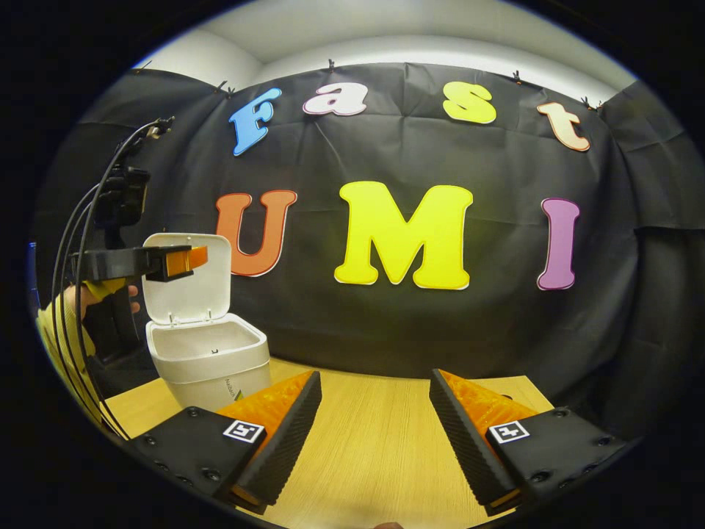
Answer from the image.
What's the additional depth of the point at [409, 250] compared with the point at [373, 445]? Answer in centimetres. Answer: 24.9 cm
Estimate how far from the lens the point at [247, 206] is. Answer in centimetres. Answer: 73.0 cm
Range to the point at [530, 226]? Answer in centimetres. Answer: 52.6 cm
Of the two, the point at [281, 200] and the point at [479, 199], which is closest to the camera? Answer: the point at [479, 199]
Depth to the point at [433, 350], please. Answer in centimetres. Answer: 61.9 cm
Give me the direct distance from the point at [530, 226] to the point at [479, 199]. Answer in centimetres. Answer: 18.2 cm
